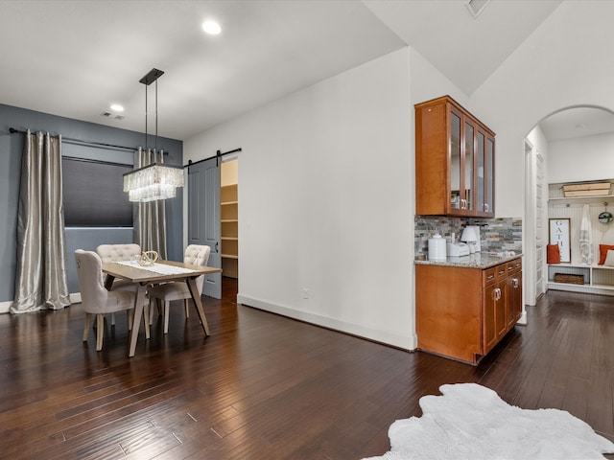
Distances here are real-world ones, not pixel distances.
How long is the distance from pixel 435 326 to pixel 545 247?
4.41m

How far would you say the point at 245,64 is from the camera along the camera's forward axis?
356cm

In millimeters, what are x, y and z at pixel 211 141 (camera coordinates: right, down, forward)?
(-1669, -1552, 5770)

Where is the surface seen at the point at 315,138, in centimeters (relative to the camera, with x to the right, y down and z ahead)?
(10, -112, 402)

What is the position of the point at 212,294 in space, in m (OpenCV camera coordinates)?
(-1.61, 1.10, 5.62)

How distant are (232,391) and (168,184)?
247 cm

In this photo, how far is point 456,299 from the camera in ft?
9.61

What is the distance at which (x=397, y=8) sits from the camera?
8.89ft

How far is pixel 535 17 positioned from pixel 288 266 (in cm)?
400

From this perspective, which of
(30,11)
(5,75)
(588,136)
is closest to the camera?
(30,11)

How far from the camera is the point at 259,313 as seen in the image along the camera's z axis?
4.54 metres

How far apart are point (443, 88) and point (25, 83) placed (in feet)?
16.3

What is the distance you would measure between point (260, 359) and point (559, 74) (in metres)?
4.44

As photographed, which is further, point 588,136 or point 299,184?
point 588,136

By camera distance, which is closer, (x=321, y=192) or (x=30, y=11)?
(x=30, y=11)

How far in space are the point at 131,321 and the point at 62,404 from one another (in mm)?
1315

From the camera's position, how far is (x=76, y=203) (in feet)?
17.6

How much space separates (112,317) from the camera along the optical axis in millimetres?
4027

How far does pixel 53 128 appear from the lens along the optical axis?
5.12 m

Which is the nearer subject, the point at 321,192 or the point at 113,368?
the point at 113,368

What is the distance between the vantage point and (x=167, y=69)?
12.0 ft

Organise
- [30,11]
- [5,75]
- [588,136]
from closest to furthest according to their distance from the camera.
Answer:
[30,11]
[5,75]
[588,136]

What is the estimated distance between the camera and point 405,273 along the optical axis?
3.18 m
